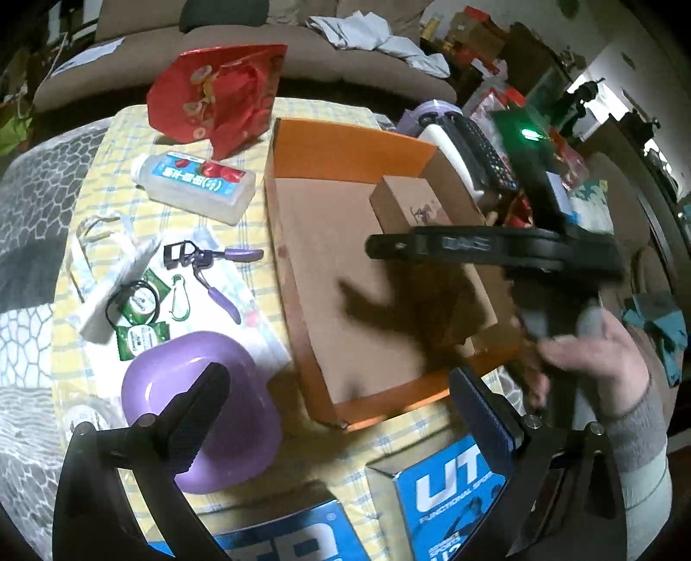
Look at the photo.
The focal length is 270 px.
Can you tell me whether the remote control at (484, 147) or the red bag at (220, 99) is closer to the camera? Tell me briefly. the red bag
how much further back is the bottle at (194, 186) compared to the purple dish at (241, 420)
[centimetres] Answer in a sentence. It's 4.4cm deeper.
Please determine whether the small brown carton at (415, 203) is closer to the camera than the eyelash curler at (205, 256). nope
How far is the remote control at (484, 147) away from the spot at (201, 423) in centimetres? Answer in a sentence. That's roughly 47.0cm.
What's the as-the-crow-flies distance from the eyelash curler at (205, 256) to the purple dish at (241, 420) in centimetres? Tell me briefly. roughly 15.5cm
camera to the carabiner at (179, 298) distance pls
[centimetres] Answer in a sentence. The carabiner at (179, 298) sits about 22.2cm away.
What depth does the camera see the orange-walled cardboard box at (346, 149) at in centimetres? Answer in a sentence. It's 30.6cm away.
